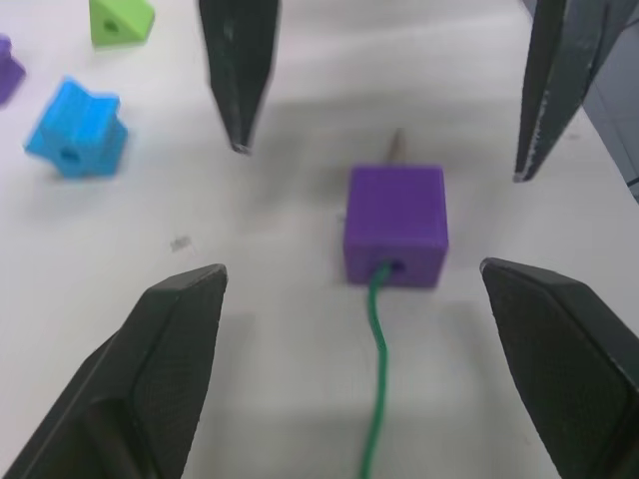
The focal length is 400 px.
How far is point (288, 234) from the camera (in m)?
0.142
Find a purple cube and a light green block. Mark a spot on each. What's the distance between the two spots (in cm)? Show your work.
Purple cube: at (395, 214), depth ≈ 11.0 cm
Light green block: at (121, 22), depth ≈ 22.9 cm
Gap across the image ≈ 18.4 cm
Depth gap = 22.9 - 11.0 = 11.9 cm
Total distance = √(gap across the image² + depth gap²) = √(18.4² + 11.9²) = 21.9 cm
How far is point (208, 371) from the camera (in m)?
0.088
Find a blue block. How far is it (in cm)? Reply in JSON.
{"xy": [81, 135], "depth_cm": 15.6}
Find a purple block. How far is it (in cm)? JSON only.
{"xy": [12, 72], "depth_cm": 22.5}
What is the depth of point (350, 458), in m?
0.102
